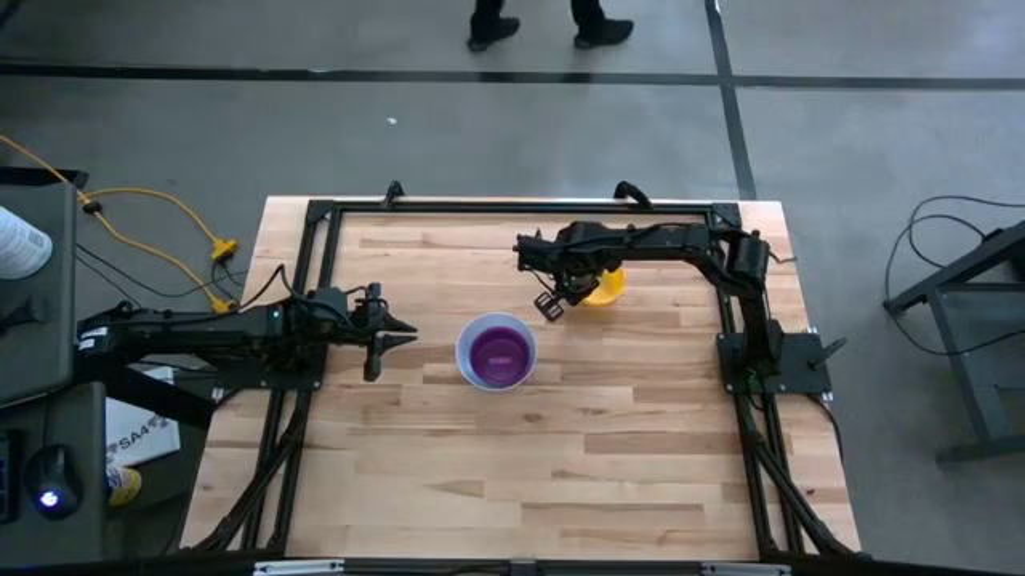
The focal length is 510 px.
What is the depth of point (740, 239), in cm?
75.4
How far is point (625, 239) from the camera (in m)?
0.783
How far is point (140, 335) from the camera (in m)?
0.768
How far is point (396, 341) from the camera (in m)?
0.955
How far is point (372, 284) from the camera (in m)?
0.967
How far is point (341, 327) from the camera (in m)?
0.903
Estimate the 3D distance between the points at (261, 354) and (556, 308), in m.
0.536
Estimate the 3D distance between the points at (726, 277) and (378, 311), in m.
0.565
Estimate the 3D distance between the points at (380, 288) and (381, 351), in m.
0.119
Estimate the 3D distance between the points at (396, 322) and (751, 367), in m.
0.671
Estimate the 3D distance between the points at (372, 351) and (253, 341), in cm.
19.6
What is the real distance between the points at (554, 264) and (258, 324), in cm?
50.1
